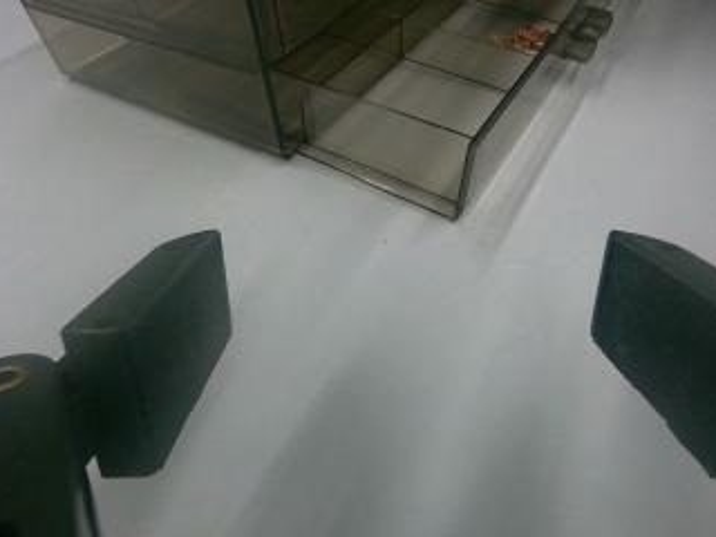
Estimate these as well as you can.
* **depth reading for the spot at x=531, y=186 (centimetres):** 16.8
* **camera distance the spot at x=399, y=213 minus the spot at x=291, y=403 (centimetres):** 4.1
* **estimated depth of the spot at x=180, y=36 (centimetres):** 16.5
* **camera distance the spot at x=336, y=218 minus the spot at x=504, y=459 (centimetres):** 5.3
* **the spot at x=531, y=186 to the spot at x=356, y=394 dist (centimetres):** 9.7
